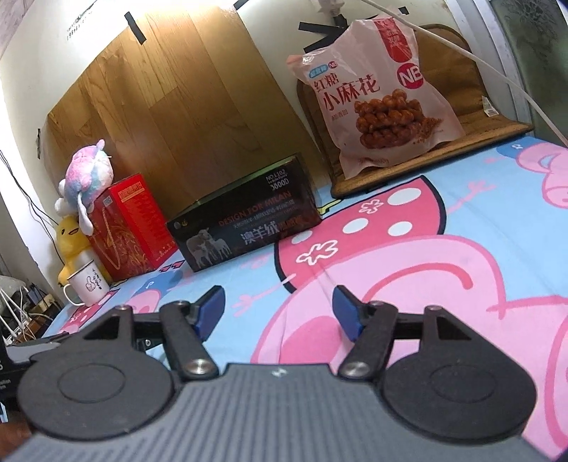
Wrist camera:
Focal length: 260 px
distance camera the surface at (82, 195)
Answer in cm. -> 47 centimeters
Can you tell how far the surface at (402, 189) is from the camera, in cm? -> 29 centimeters
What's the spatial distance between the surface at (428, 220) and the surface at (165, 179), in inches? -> 21 inches
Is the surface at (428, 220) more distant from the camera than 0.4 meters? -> nope
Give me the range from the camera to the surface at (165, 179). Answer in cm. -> 57 centimeters
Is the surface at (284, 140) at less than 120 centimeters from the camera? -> yep
